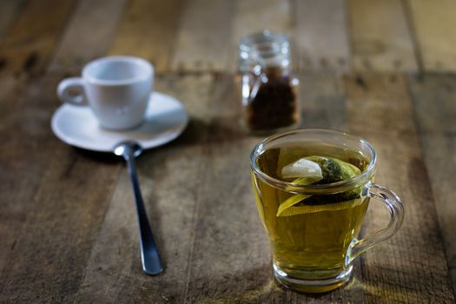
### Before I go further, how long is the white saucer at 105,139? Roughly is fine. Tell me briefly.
Looks like 0.12 meters.

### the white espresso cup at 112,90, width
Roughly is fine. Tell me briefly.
Looks like 0.06 meters.

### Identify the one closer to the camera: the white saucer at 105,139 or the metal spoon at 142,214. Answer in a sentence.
The nearer one is the metal spoon.

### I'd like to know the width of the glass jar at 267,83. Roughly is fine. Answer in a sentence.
It measures about 0.05 meters.

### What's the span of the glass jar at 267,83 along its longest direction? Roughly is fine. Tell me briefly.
0.09 meters or so.

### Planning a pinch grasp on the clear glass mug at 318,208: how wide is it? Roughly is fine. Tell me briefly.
Approximately 0.09 meters.

